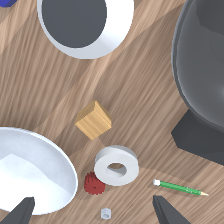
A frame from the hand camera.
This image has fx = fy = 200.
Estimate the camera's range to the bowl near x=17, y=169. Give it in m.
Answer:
About 0.325 meters.
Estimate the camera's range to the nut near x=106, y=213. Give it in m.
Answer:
About 0.372 meters.
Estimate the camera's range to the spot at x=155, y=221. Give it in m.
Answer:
About 0.399 meters.
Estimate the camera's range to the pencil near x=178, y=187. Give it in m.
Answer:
About 0.339 meters.
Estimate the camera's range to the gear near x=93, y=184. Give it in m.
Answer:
About 0.318 meters.
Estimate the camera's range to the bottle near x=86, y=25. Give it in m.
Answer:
About 0.091 meters.
